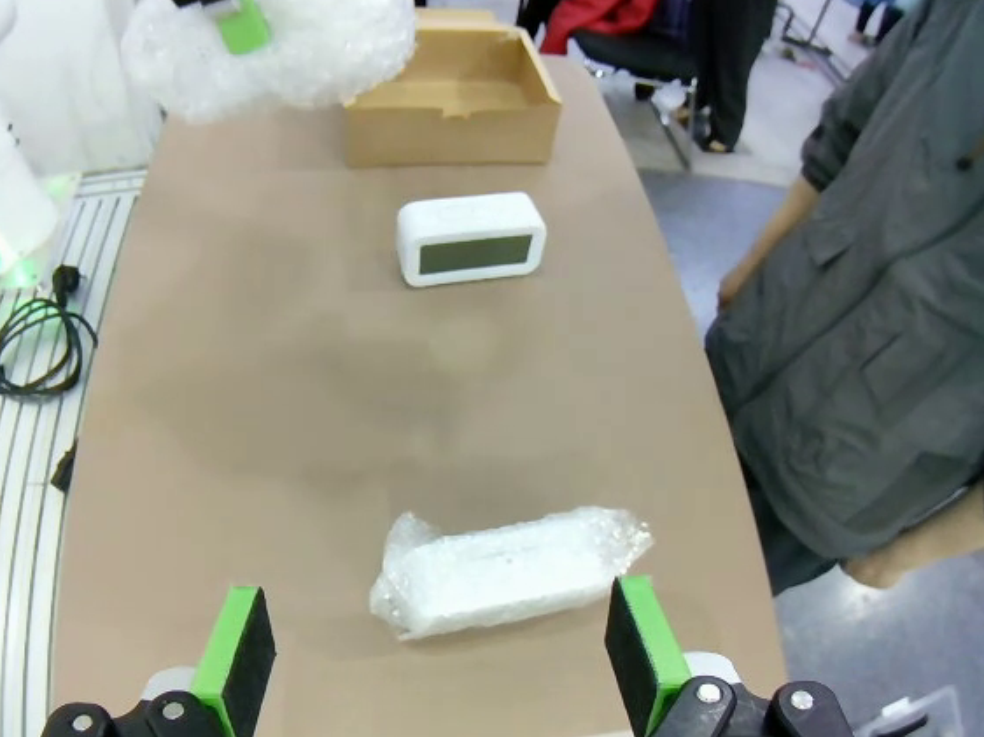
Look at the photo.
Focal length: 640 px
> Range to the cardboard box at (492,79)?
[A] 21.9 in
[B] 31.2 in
B
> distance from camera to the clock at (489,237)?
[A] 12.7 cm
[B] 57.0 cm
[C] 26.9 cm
B
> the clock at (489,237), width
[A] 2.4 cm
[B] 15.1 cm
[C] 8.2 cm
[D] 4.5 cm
C
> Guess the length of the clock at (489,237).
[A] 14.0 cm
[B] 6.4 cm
A
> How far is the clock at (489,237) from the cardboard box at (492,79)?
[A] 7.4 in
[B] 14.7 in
B
